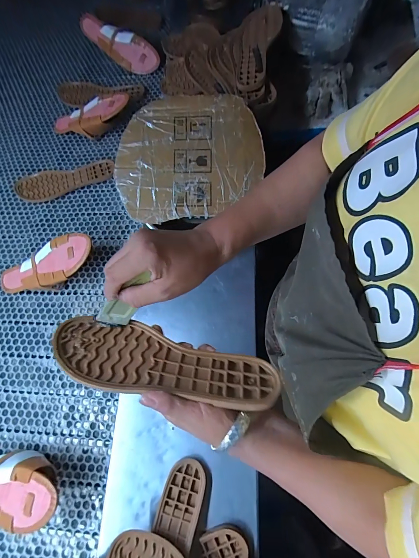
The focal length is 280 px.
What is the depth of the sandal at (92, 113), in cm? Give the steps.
Edge pixels: (57, 133), (127, 94)
Actual span: about 20.4 cm
Span in the image = sqrt((127 - 57)^2 + (133 - 94)^2) = 80 px
Depth = focal length * actual span / span in the image = 280 * 20.4 / 80 = 71.4 cm
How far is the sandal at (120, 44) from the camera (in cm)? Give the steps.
Edge pixels: (83, 15), (155, 70)
Actual span: about 25.2 cm
Span in the image = sqrt((155 - 83)^2 + (70 - 15)^2) = 91 px
Depth = focal length * actual span / span in the image = 280 * 25.2 / 91 = 77.5 cm
